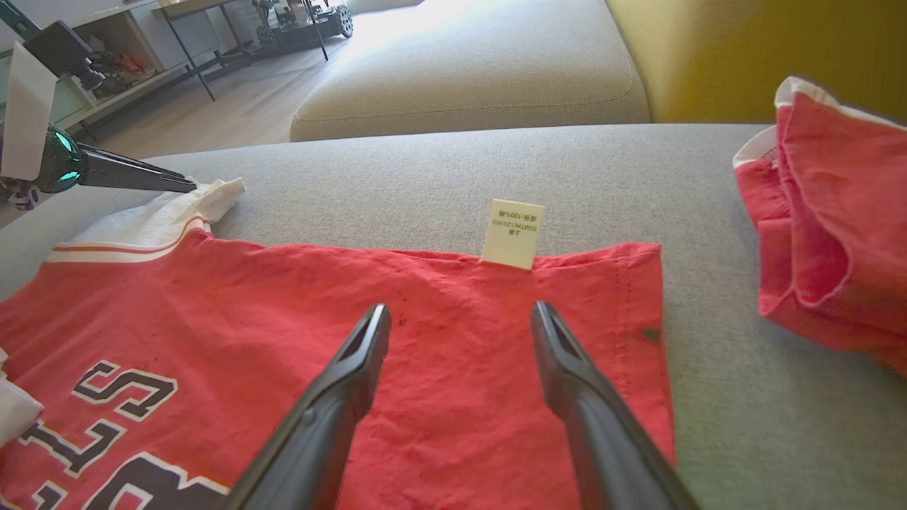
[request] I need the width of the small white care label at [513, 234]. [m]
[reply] approximately 0.026 m
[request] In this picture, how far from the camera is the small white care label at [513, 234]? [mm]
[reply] approximately 173 mm
